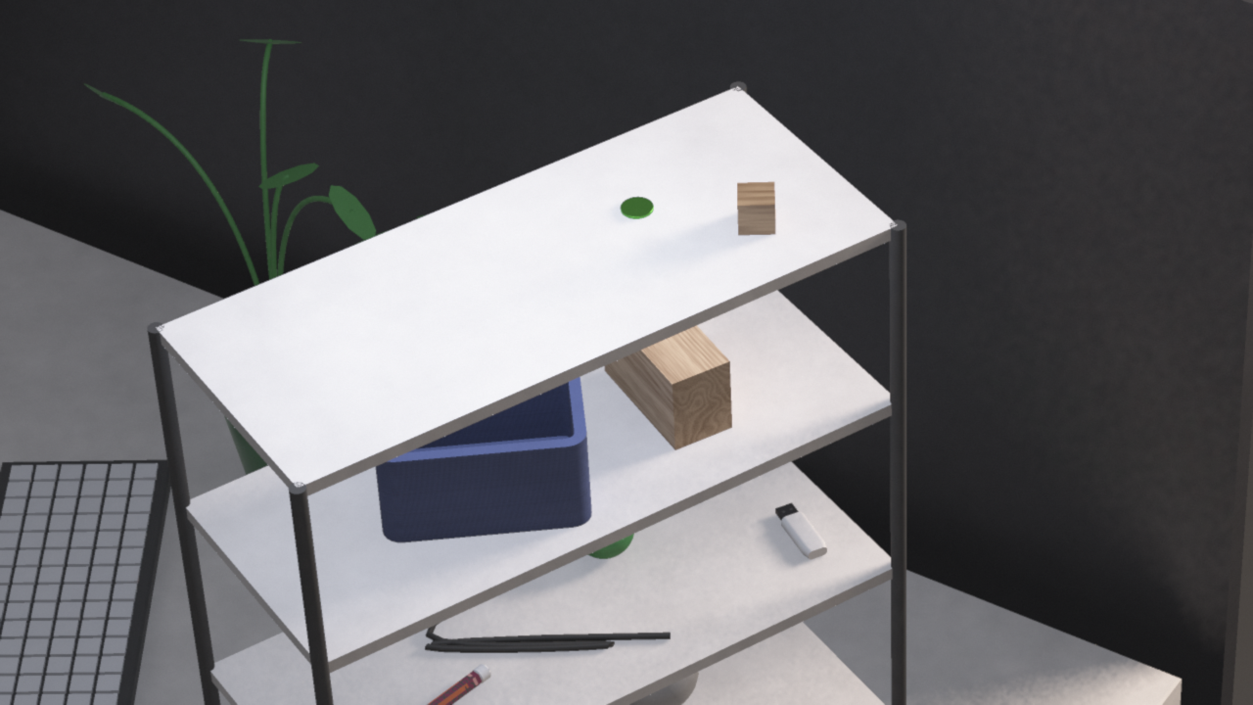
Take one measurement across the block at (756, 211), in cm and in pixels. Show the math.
Actual size ≈ 3.1 cm
Edge pixels: (755, 182), (757, 234)
Size in pixels = sqrt((757 - 755)^2 + (234 - 182)^2) = 52 px
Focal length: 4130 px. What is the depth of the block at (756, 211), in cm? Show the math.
Depth = focal length * actual size / size in pixels = 4130 * 3.1 / 52 = 246.2 cm
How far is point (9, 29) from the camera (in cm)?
333.6
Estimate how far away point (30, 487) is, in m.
3.108
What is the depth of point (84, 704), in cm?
292.2
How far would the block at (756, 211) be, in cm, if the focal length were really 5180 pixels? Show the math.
Depth = focal length * actual size / size in pixels = 5180 * 3.1 / 52 = 308.8 cm
